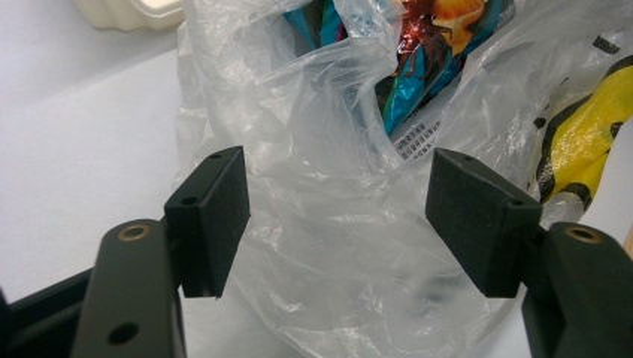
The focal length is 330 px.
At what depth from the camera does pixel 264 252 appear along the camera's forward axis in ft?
0.436

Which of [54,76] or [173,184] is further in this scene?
[54,76]

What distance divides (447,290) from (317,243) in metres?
0.055

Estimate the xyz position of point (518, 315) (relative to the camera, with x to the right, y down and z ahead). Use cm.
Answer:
(8.6, 5.8, 13.7)

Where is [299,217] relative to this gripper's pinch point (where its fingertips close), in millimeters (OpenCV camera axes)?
(-18, 15, 32)

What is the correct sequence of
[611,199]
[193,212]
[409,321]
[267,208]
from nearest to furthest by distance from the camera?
1. [193,212]
2. [409,321]
3. [267,208]
4. [611,199]

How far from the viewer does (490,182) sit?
0.079 meters

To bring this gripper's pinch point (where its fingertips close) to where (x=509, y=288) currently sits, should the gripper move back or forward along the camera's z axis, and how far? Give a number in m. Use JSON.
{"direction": "back", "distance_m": 0.036}

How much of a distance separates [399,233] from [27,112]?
22.0cm

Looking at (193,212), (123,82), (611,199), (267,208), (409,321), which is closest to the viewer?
(193,212)

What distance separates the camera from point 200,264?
7.4 centimetres

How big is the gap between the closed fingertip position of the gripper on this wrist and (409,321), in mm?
58

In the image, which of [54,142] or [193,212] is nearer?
[193,212]

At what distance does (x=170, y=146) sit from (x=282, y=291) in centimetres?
10.7

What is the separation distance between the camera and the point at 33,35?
22.8 cm

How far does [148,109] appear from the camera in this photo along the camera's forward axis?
0.194 m

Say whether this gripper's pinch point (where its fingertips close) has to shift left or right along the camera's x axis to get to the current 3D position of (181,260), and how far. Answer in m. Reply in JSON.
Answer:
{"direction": "left", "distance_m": 0.041}

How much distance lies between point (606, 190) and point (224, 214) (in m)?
0.207

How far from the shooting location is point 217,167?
8.9 centimetres

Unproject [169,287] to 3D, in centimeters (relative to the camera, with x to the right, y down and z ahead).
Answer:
(-2.6, 1.9, 5.6)

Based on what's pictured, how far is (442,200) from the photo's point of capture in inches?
3.75

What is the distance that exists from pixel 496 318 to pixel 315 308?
0.255 feet

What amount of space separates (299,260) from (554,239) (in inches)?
3.49

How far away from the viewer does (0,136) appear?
0.179 meters

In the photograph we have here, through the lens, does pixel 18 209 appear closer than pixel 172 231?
No

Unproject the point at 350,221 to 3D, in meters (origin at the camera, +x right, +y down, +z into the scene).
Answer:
(0.015, 0.018, 0.142)

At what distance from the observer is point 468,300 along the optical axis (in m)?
0.129
